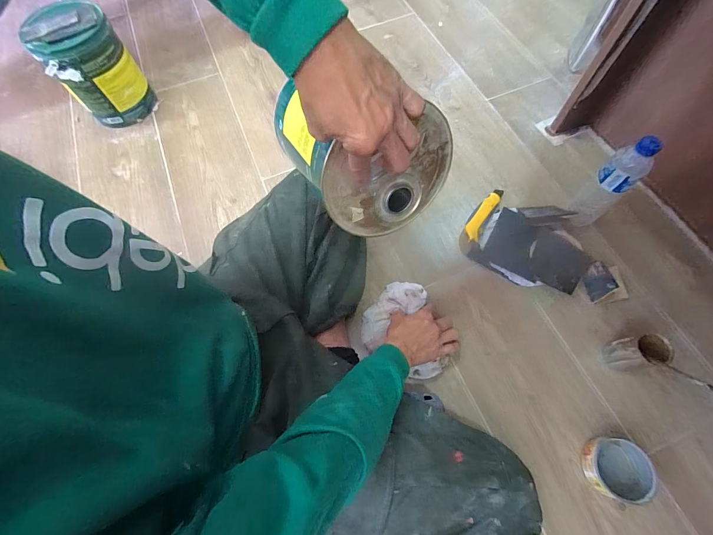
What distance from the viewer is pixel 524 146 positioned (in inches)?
31.93

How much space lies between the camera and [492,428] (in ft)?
1.850

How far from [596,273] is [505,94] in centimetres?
53.1

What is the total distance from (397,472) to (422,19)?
3.842ft

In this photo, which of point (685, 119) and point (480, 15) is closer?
point (685, 119)

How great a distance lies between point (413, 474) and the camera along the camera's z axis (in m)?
0.405

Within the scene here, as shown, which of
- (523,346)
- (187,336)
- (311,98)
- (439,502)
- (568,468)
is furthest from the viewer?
(523,346)

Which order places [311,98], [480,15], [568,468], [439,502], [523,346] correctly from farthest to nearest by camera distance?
[480,15], [523,346], [568,468], [439,502], [311,98]

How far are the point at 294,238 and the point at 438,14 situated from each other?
0.897 meters

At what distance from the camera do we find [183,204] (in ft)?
2.555

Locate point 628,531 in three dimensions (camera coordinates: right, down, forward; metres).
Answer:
(0.406, 0.394, 0.498)

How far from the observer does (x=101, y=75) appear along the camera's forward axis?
75.0 centimetres

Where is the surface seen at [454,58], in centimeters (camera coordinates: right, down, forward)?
(27.5, -59.0, 94.1)

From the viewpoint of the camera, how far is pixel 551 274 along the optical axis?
639mm

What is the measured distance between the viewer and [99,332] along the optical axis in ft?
0.836

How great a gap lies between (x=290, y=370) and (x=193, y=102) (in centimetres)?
83.4

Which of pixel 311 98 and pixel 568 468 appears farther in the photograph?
pixel 568 468

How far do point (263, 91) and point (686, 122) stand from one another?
983 mm

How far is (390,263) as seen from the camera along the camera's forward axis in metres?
0.699

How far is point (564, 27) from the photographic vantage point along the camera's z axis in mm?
984

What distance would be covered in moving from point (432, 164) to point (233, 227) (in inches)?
14.95

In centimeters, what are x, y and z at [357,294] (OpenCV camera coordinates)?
(0.3, 4.9, 59.7)
